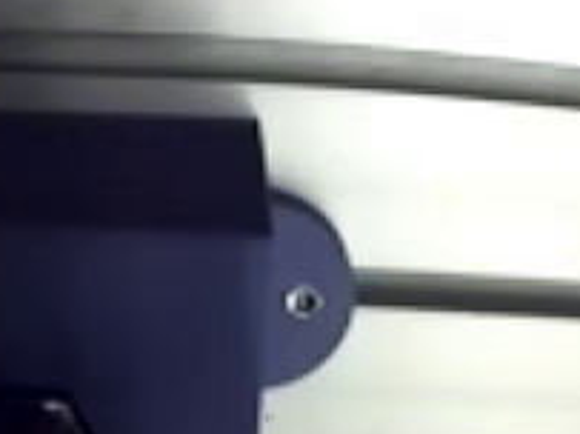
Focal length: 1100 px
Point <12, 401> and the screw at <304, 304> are 8.3 centimeters apart.
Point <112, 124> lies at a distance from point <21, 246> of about 6.1 centimeters.
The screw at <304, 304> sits 23.7 centimeters from the camera.
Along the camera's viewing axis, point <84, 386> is 17.3 centimeters out.
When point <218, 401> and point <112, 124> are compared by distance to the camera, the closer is point <218, 401>.
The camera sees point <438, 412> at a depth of 25.8 centimeters.
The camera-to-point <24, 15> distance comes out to 22.0 centimeters.
